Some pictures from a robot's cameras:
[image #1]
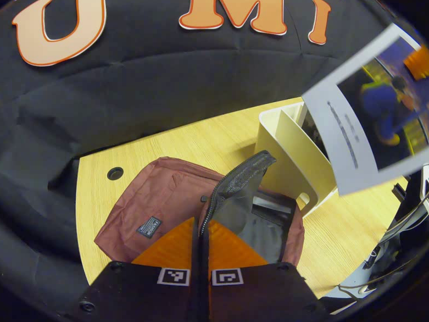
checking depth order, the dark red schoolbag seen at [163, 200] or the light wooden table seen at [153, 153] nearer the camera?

The dark red schoolbag.

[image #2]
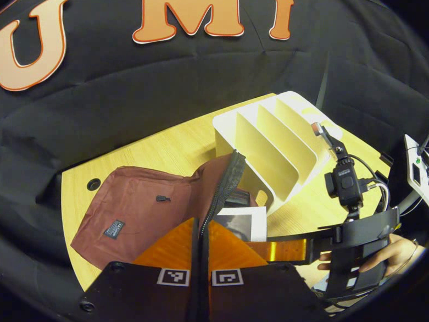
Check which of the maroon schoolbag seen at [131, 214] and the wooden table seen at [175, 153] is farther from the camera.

The wooden table.

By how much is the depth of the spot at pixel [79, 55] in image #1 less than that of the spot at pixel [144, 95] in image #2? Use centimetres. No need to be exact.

23 cm.

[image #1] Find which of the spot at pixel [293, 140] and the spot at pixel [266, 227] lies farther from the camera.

The spot at pixel [293, 140].

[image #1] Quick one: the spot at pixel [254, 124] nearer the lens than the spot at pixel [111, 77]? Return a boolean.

False

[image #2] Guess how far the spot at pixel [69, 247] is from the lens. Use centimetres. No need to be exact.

~31 cm.

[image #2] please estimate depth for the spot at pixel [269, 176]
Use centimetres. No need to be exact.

~45 cm.

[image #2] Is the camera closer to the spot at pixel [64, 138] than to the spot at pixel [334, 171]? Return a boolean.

False

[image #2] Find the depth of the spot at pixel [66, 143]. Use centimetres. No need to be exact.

~43 cm.

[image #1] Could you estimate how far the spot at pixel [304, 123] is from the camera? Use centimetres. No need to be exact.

~42 cm.

